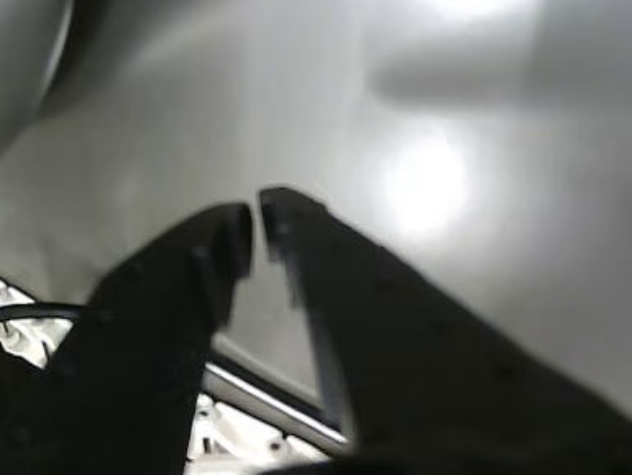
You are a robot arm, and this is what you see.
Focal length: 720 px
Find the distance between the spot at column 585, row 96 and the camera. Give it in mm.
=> 114 millimetres
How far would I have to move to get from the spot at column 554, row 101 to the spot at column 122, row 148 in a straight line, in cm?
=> 11.4 centimetres
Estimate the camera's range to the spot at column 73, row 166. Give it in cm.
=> 19.9 centimetres
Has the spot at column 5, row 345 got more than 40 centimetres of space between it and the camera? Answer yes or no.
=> no
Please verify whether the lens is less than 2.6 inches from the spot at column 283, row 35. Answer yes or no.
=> no
